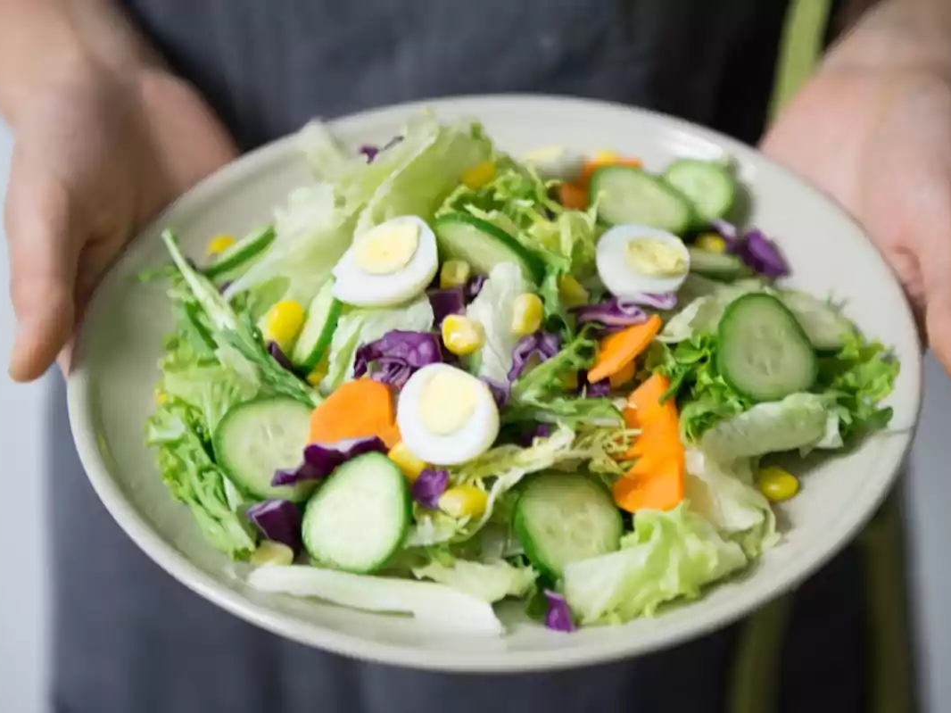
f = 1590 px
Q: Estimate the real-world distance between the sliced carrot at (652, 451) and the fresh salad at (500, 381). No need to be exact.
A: The distance is about 55 mm.
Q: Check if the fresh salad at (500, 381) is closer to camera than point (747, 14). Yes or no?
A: yes
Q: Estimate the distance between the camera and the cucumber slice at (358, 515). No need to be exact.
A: The camera is 462 mm from the cucumber slice at (358, 515).
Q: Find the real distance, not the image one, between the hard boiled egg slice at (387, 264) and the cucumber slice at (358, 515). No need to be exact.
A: Around 96 mm.
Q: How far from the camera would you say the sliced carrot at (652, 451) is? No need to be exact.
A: Around 481 mm.
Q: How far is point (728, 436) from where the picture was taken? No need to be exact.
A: Depth: 482 mm.
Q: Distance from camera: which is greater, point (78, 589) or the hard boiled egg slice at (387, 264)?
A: I think point (78, 589).
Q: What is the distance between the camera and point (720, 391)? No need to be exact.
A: I'd say 494 mm.
